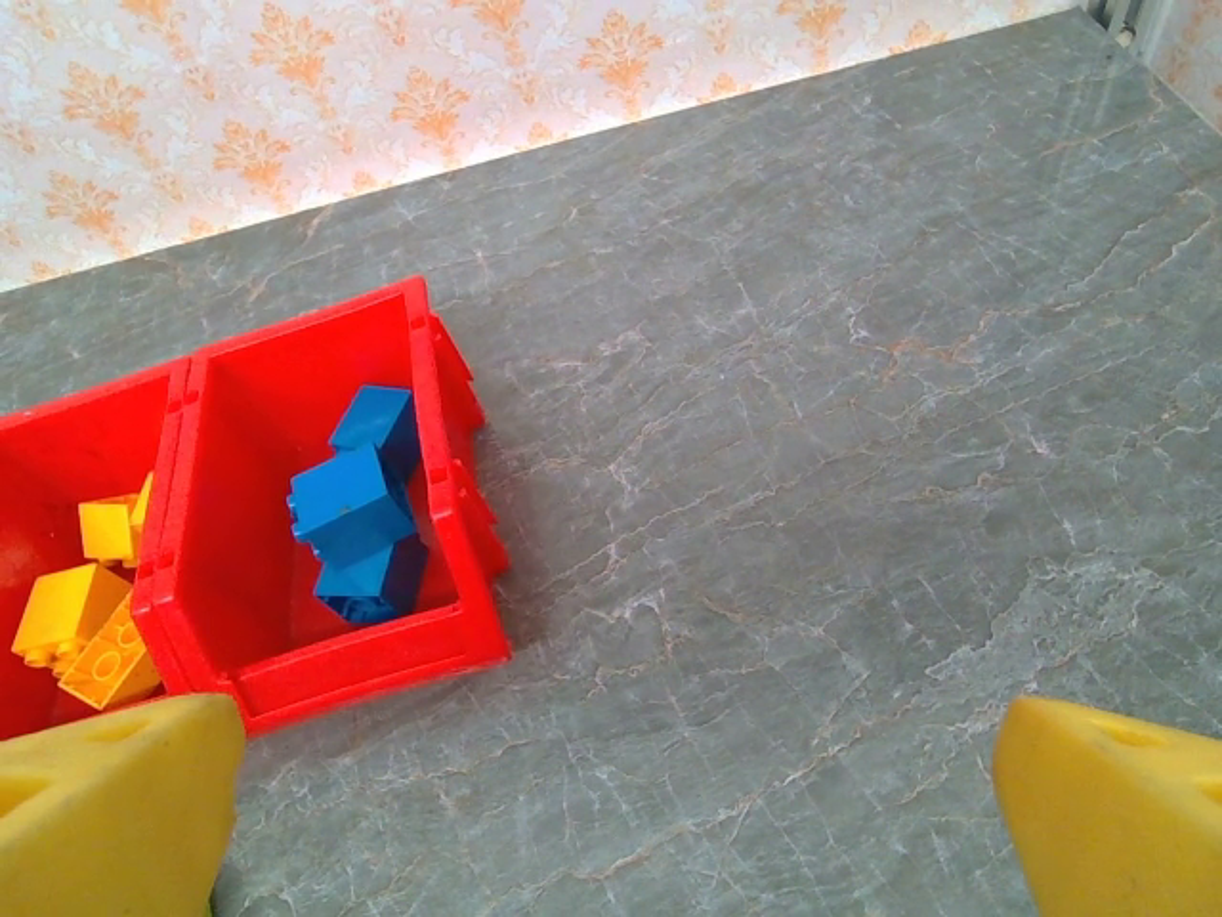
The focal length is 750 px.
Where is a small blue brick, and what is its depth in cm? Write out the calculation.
Pixel: (350, 507)
Endpoints: (323, 462), (369, 554)
Apparent size = √((369 - 323)² + (554 - 462)²) = 103 px
Real size ≈ 4.4 cm
Distance = focal length × real size / apparent size = 750 × 4.4 / 103 = 32.0 cm
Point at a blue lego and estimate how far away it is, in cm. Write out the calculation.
Pixel: (371, 591)
Endpoints: (326, 602), (422, 571)
Apparent size = √((422 - 326)² + (602 - 571)²) = 101 px
Real size ≈ 4.3 cm
Distance = focal length × real size / apparent size = 750 × 4.3 / 101 = 31.9 cm
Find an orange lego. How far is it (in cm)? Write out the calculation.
Pixel: (111, 673)
Endpoints: (91, 638), (153, 689)
Apparent size = √((153 - 91)² + (689 - 638)²) = 80 px
Real size ≈ 3.8 cm
Distance = focal length × real size / apparent size = 750 × 3.8 / 80 = 35.6 cm
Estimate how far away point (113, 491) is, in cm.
40.3
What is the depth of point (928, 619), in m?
0.293
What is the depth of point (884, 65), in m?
0.512
